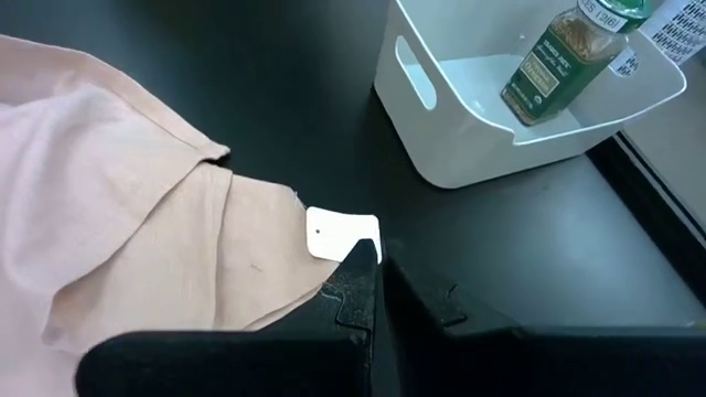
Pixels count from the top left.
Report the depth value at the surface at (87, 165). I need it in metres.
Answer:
0.197 metres
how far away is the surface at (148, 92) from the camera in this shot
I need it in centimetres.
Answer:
24.2 centimetres
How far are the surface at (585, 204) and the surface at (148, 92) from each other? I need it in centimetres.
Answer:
33.9 centimetres
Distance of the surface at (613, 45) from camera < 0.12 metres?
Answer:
No
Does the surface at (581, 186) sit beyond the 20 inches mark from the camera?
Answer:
No
